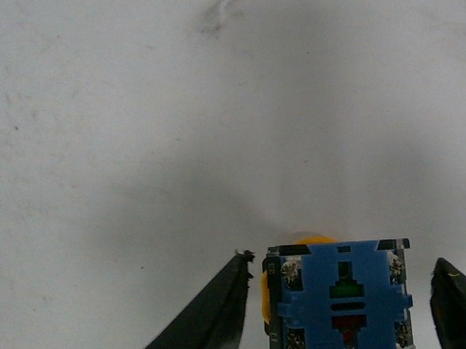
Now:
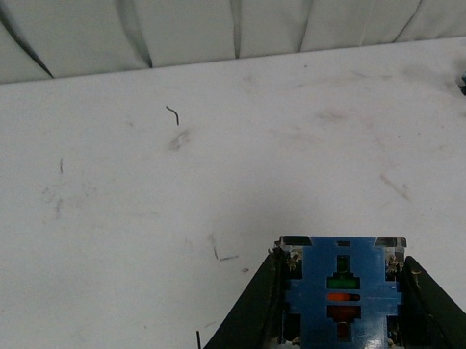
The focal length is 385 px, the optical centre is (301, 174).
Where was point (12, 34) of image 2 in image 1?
out of view
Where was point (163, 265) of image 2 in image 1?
hidden
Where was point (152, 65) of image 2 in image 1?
out of view
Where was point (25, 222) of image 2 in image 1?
out of view
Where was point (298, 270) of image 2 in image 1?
on the gripper
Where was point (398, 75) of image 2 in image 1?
out of view
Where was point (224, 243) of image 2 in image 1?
hidden
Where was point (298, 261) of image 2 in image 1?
on the gripper
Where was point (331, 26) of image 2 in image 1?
out of view
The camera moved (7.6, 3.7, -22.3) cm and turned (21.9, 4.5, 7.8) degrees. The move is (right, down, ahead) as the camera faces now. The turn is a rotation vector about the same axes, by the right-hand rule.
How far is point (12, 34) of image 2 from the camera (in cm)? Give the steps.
Same point in image 1: out of view, so can't triangulate
Estimated depth ≈ 39.4 cm
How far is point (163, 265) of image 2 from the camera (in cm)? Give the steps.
Same point in image 1: hidden, so can't triangulate
Estimated depth ≈ 33.4 cm
